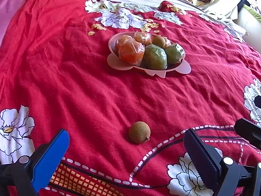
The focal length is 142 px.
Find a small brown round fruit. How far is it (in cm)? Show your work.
Location: (139, 135)
Edge pixels: (128, 136), (150, 129)
Size in the image = sqrt((150 - 128)^2 + (136 - 129)^2) = 23 px
True size: about 2.8 cm
Distance = focal length * true size / size in the image = 142 * 2.8 / 23 = 17.3 cm
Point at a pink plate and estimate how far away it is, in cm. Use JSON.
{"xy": [183, 69], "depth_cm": 24.9}
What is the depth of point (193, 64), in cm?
27.0
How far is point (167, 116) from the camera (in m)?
0.189
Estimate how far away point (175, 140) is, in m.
0.170
